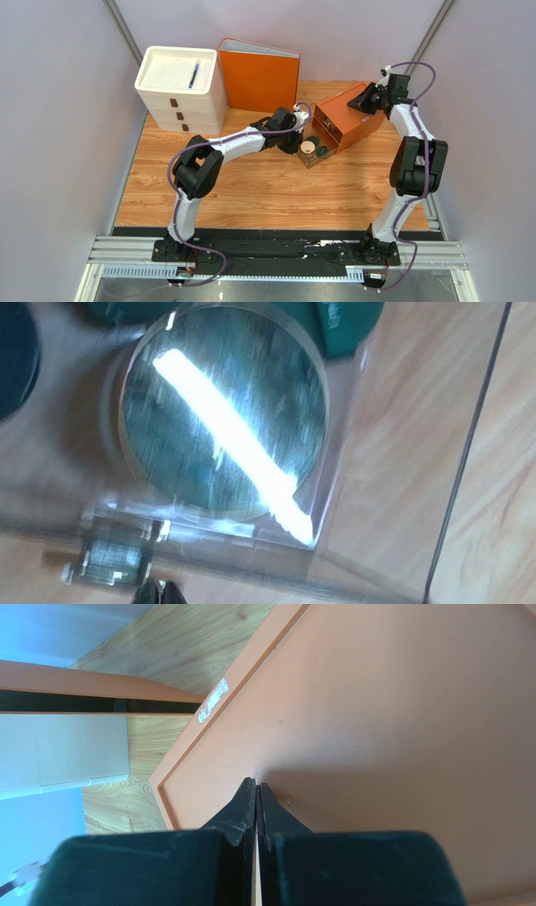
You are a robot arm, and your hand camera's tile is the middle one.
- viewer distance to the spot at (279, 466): 0.154 m
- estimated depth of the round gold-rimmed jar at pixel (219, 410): 0.148 m
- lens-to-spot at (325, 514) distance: 0.220 m
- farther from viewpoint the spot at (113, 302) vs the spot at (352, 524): The spot at (352, 524)
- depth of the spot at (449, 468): 0.239 m
